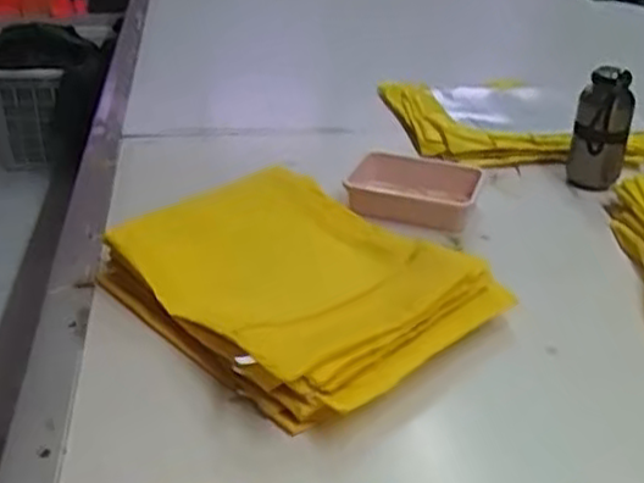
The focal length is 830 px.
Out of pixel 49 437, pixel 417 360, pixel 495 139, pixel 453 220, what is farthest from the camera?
pixel 495 139

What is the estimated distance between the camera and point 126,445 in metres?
0.780

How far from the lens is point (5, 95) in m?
2.620

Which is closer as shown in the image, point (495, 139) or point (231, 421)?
point (231, 421)

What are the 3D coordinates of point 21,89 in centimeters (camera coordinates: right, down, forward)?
(-94.0, -47.6, 263.0)

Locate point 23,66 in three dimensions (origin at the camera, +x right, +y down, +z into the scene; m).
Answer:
(-0.909, -0.534, 2.562)

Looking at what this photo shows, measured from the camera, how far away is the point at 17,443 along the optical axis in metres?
0.692

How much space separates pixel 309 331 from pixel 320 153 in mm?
765

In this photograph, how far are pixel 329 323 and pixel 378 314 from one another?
0.053m

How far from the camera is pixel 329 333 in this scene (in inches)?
30.90

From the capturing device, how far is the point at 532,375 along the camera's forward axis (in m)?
0.809

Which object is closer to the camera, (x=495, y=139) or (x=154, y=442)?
(x=154, y=442)

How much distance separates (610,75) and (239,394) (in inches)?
29.12

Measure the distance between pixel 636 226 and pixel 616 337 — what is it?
217 millimetres

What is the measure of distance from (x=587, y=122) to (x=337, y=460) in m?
0.661

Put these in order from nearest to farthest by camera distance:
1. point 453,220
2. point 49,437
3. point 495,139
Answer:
point 49,437
point 453,220
point 495,139

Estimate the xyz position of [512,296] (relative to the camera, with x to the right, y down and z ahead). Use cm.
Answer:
(20.1, 5.8, 86.2)

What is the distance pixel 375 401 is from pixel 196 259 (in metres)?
0.287

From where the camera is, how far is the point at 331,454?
72.4 cm

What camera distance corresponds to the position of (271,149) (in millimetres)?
1424

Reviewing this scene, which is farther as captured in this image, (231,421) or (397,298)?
(397,298)

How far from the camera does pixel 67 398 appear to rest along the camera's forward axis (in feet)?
2.329

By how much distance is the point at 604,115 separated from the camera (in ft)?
3.699
